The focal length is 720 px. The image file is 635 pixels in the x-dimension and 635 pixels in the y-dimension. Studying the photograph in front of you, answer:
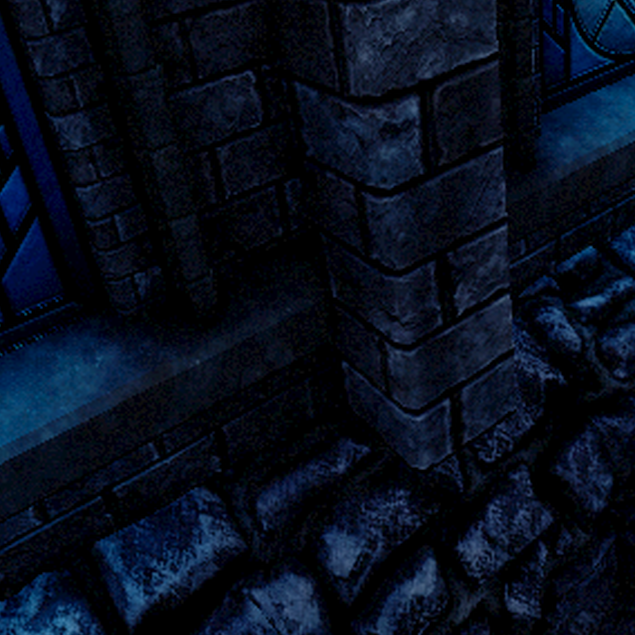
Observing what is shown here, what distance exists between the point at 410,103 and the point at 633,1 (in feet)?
5.36

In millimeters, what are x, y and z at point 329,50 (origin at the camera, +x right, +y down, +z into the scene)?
(29, -650, 1643)

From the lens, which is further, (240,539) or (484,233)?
(240,539)

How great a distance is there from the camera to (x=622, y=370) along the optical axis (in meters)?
2.86

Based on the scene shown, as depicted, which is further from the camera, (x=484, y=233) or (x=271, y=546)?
(x=271, y=546)

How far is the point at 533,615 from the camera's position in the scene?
9.11 ft

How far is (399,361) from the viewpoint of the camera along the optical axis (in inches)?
82.5

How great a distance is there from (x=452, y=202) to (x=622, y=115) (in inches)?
49.7

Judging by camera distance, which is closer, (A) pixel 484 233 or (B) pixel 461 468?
(A) pixel 484 233

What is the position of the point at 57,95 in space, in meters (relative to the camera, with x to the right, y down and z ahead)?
(-0.62, -0.53, 1.63)

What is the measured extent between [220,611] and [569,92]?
216cm

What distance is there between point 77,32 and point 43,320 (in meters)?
0.79

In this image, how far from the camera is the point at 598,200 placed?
9.74ft

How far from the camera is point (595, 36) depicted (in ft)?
8.66

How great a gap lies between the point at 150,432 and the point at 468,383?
94cm

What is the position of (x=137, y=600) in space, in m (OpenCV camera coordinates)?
(-0.50, 0.76, 2.22)

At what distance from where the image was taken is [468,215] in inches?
76.6

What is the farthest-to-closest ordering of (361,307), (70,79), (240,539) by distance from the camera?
(240,539) > (361,307) > (70,79)

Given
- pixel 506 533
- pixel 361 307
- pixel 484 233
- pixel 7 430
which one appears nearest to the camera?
pixel 7 430

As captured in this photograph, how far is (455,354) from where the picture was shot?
2168mm

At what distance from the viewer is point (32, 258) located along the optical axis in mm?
1875

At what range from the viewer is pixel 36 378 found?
193cm

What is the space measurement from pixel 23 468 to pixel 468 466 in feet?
4.82
